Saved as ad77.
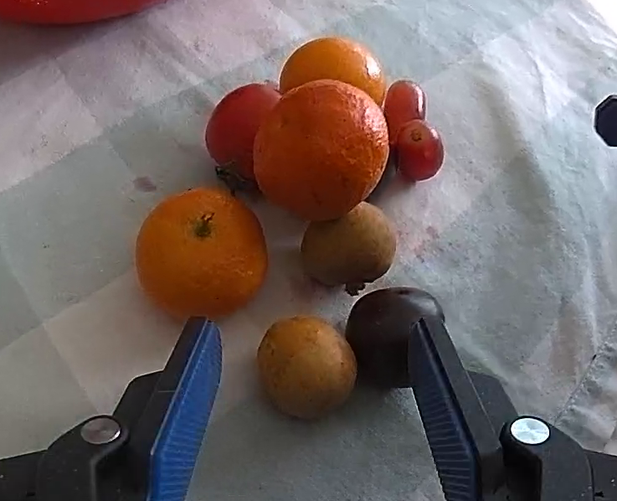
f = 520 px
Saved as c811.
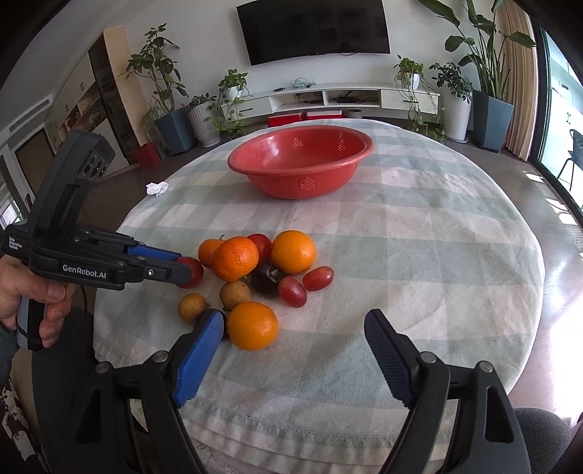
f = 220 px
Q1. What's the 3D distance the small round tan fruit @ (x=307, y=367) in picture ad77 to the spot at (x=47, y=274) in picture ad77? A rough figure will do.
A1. They're about 0.09 m apart.

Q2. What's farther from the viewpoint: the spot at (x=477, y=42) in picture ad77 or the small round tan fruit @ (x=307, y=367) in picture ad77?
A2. Farther: the spot at (x=477, y=42) in picture ad77

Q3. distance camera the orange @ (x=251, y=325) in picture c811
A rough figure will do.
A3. Close to 0.14 m.

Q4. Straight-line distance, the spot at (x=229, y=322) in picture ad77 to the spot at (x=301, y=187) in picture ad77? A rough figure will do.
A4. 0.05 m

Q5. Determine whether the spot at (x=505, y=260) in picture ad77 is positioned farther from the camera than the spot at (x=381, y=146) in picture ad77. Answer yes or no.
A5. yes

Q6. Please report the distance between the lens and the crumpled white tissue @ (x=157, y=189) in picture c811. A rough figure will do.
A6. Somewhere near 0.37 m.

